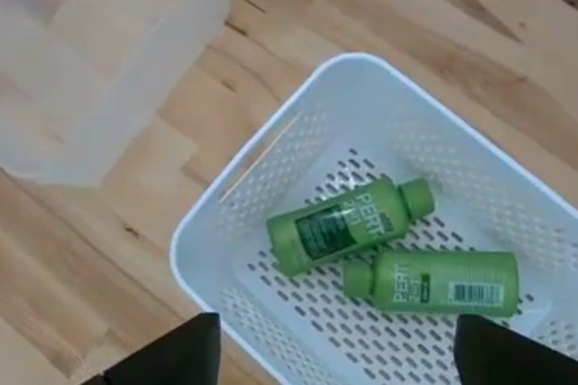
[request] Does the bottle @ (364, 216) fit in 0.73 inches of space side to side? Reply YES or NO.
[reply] NO
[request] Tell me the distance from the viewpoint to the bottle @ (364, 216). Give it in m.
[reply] About 0.290 metres
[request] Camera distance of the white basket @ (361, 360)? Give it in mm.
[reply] About 310 millimetres
